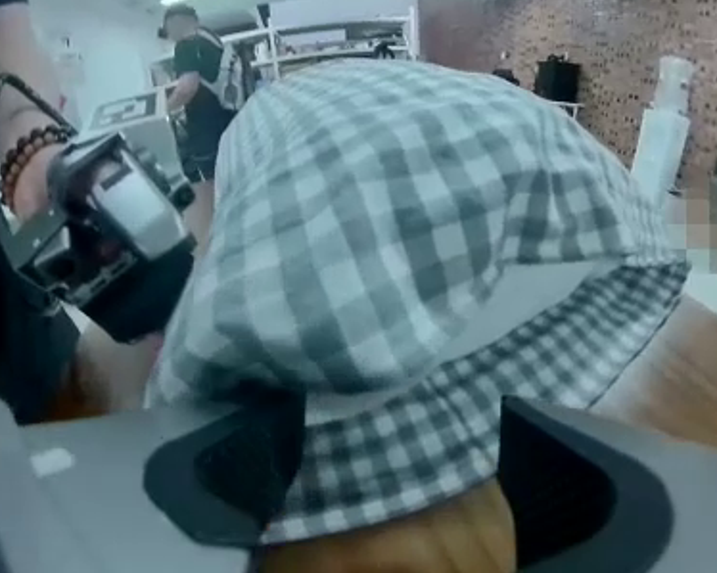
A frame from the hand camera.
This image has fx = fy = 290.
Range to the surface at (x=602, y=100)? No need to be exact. about 2.0 m
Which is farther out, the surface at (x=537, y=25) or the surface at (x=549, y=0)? the surface at (x=537, y=25)
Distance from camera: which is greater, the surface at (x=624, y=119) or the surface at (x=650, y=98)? the surface at (x=624, y=119)
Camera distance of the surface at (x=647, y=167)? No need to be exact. about 1.5 m
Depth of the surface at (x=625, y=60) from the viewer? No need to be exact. about 1.6 m
